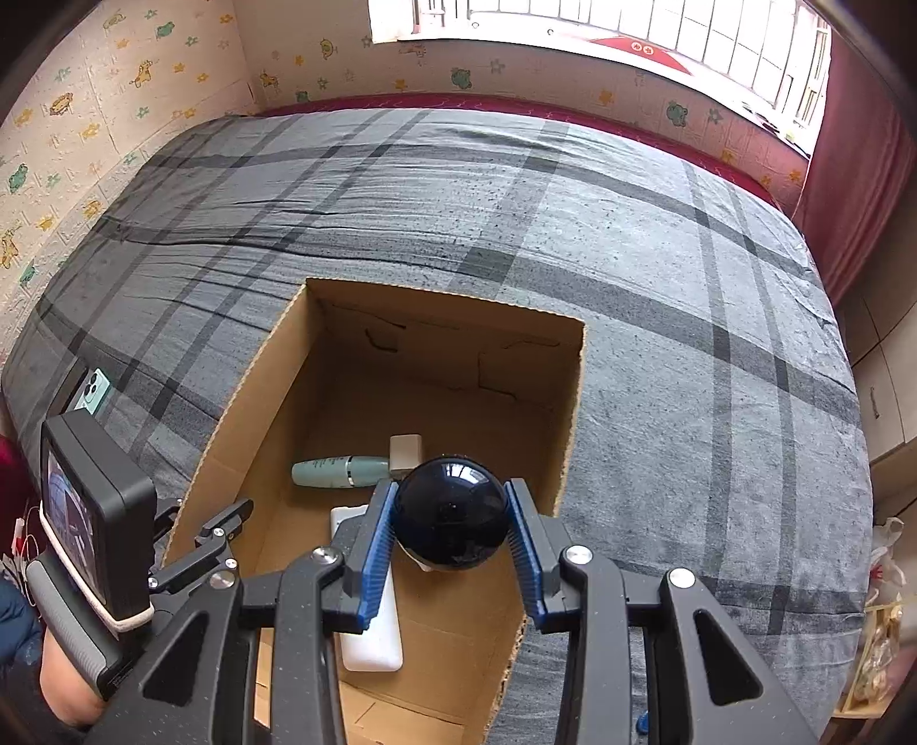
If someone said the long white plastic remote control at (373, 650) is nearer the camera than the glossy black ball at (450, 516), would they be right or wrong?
wrong

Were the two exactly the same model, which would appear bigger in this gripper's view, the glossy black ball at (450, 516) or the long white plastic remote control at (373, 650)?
the glossy black ball

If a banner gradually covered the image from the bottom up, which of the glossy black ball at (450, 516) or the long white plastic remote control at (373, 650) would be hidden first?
the long white plastic remote control

